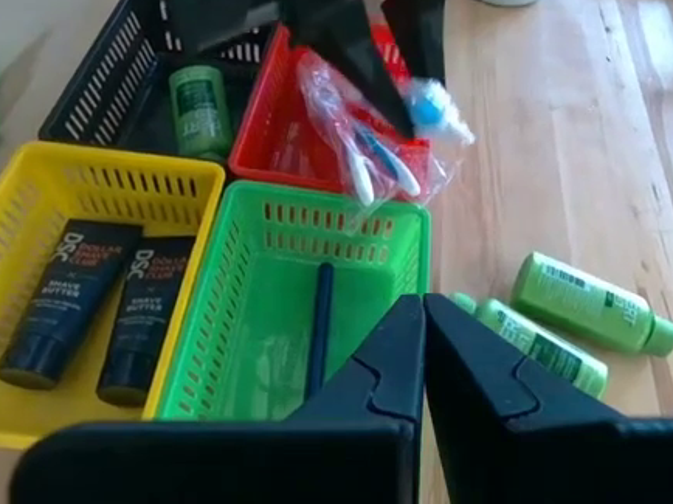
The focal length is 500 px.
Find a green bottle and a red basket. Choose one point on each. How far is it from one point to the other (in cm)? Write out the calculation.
Green bottle: at (197, 101), depth ~ 34.6 cm
Red basket: at (281, 138), depth ~ 36.5 cm
Offset across the image ~ 5.9 cm
Depth offset = 36.5 - 34.6 = 1.9 cm
Total distance = sqrt(offset across the image**2 + depth offset**2) = sqrt(5.9**2 + 1.9**2) = 6.2 cm
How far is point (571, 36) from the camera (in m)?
0.482
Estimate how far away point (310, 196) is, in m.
0.280
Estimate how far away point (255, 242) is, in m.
0.308
